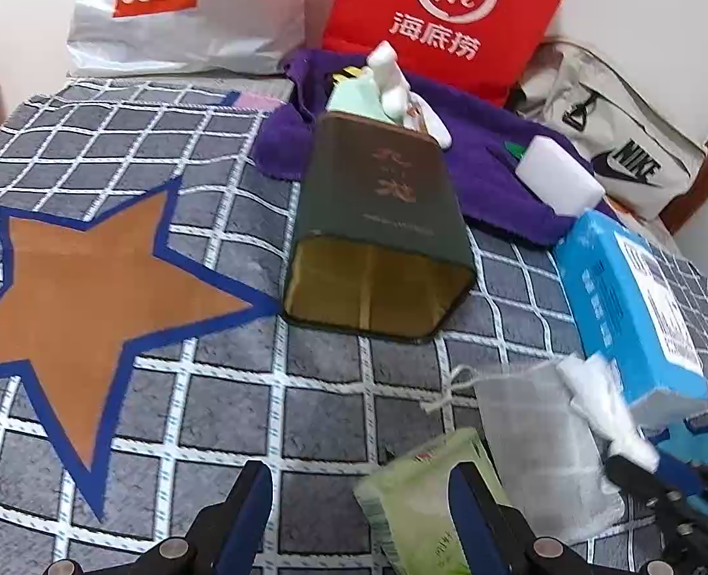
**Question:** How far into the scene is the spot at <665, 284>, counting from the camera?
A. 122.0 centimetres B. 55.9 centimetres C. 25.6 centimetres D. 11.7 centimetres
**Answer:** C

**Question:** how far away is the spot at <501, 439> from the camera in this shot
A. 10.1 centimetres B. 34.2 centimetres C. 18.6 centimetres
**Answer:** C

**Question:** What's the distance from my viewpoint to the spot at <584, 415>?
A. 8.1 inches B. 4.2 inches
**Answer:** A

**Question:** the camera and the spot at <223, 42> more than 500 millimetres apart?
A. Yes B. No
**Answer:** B

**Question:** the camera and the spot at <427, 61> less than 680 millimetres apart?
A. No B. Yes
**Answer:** B

